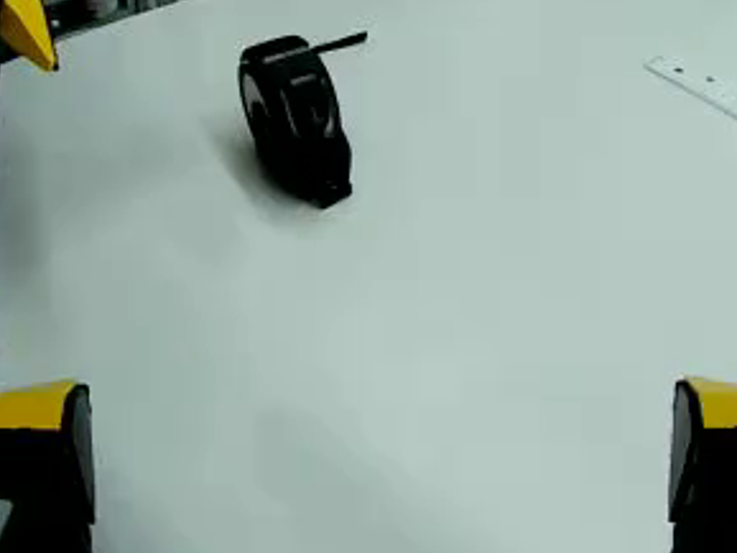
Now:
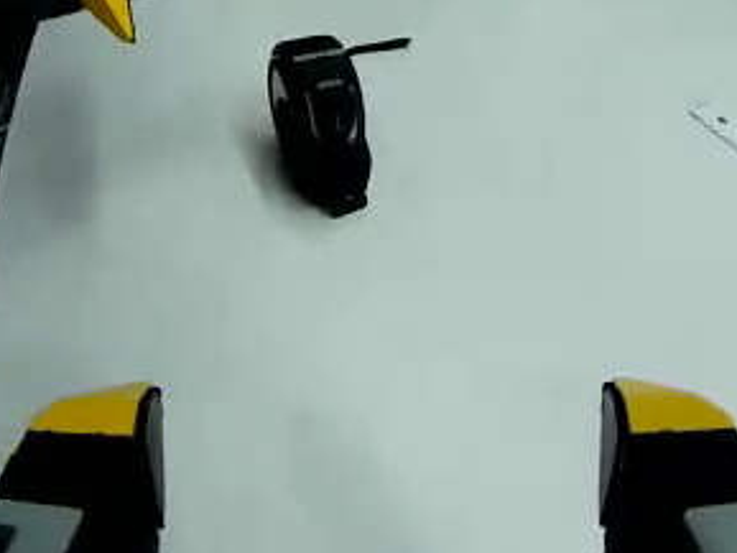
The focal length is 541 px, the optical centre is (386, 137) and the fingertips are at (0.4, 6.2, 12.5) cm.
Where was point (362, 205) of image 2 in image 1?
[347, 194]
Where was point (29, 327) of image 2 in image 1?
[24, 365]
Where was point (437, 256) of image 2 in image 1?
[425, 234]
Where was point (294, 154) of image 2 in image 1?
[273, 154]
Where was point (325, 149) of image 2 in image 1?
[304, 143]
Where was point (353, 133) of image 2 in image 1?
[329, 126]
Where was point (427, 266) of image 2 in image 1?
[417, 244]
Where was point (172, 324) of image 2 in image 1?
[160, 339]
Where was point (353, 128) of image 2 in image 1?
[329, 121]
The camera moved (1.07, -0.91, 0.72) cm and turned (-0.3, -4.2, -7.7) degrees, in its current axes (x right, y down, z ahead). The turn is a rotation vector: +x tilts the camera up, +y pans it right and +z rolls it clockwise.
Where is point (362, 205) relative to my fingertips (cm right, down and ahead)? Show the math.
In image 1: (347, 194)
Lens distortion: small
Corrected for the turn = (347, 194) rotated by (0.3, 4.2, 7.7) degrees = (380, 188)
Disparity in x = 380 - 362 = 18 px
Pixels from centre = 380 - 386 = -6 px
Depth = (focal length × move right - pixels from centre × move ahead) / disparity = (541 × 1.07 - (-6) × 0.72) / 18 = (578.87 - (-4.32)) / 18 = 583.19 / 18 = 32.4 cm
Right of the camera = (x - centre x) × depth / focal length = (362 - 386) × 32.4 / 541 = -1.4 cm
Down from the camera = (y - centre y) × depth / focal length = (205 - 137) × 32.4 / 541 = 4.1 cm
From the fingertips = (right, down, depth) - fingertips = (-1.4, 4.1, 32.4) - (0.4, 6.2, 12.5) = (-1.8, -2.1, 19.9) cm
Between the fingers? no
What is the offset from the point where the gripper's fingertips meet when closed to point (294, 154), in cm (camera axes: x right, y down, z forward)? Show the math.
In image 1: (273, 154)
Lens distortion: too large to triangulate
Depth ≈ 32.8 cm
Right of the camera = (x - centre x) × depth / focal length = (294 - 386) × 32.8 / 541 = -5.6 cm
Down from the camera = (y - centre y) × depth / focal length = (154 - 137) × 32.8 / 541 = 1.0 cm
From the fingertips = (right, down, depth) - fingertips = (-5.6, 1.0, 32.8) - (0.4, 6.2, 12.5) = (-6.0, -5.2, 20.3) cm
Between the fingers? no
